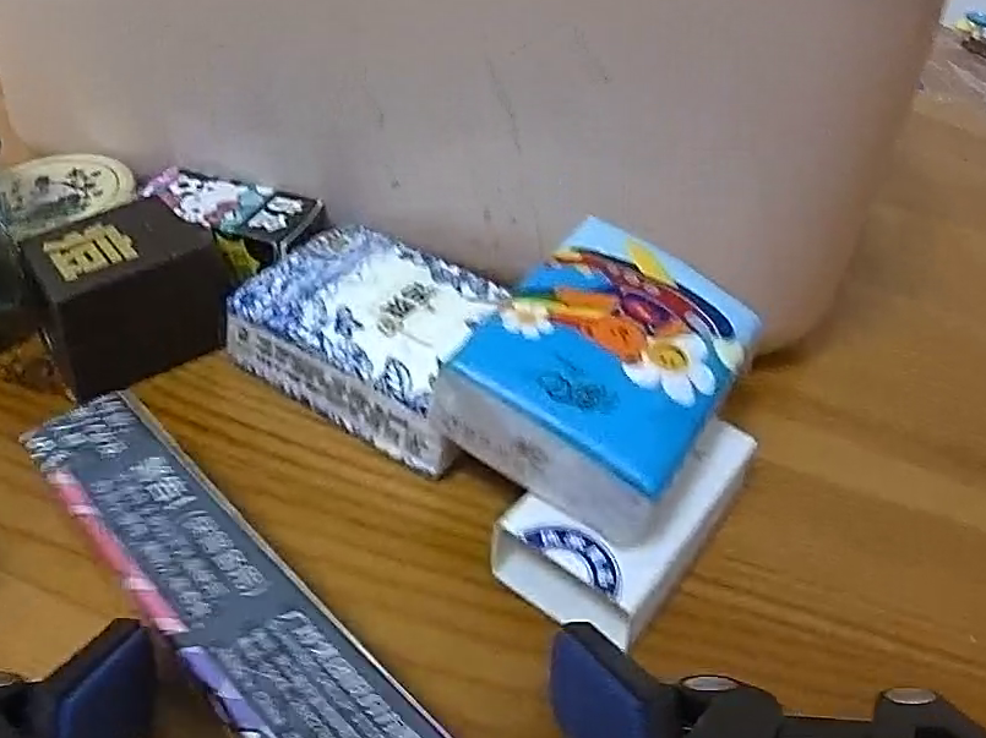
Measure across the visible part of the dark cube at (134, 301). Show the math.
True size ≈ 4.4 cm
Endpoints: (103, 211), (159, 371)
Size in pixels = √((159 − 103)² + (371 − 211)²) = 170 px
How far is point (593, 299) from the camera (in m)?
0.19
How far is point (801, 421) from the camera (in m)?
0.22
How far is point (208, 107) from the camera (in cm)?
24.1
